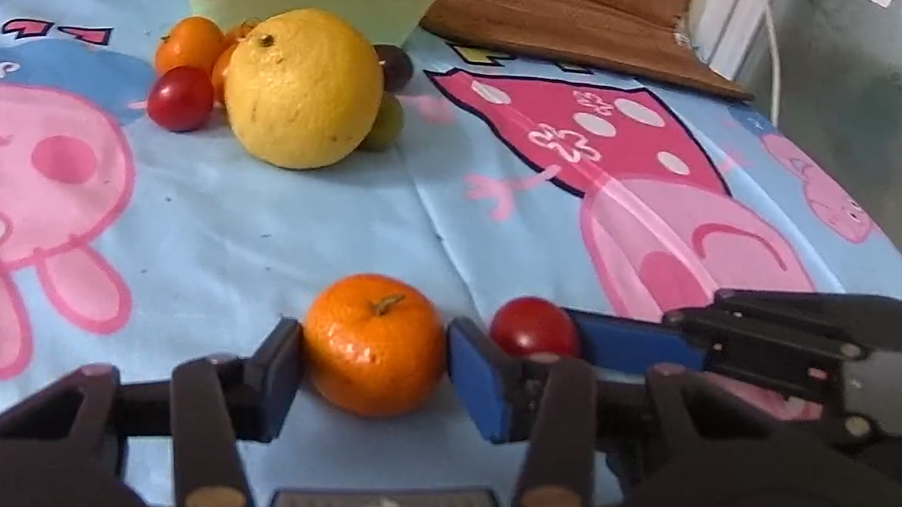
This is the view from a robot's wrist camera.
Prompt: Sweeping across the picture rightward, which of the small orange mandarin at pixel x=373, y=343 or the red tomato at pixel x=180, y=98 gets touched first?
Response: The red tomato.

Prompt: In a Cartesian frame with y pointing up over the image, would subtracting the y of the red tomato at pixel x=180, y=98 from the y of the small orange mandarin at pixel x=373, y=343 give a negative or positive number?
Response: Negative.

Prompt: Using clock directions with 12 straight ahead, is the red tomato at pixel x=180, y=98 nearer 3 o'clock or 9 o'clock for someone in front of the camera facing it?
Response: 3 o'clock.

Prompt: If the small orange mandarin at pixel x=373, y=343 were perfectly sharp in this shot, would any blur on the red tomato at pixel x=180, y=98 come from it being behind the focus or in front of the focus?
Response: Behind the focus.

